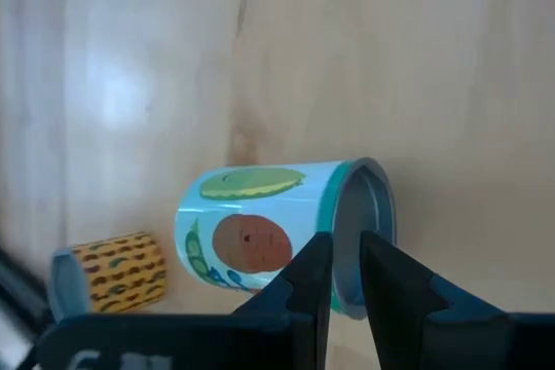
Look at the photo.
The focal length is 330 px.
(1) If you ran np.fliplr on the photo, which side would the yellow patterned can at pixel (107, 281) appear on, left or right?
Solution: right
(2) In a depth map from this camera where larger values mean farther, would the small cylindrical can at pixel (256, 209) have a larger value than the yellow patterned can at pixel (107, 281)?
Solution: no
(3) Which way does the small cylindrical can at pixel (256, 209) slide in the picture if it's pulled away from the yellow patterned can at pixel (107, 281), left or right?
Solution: right
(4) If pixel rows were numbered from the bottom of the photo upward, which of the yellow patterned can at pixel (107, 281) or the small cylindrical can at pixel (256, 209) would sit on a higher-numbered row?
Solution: the small cylindrical can
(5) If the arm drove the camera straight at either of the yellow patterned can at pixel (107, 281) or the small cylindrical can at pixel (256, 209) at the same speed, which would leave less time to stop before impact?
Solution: the small cylindrical can
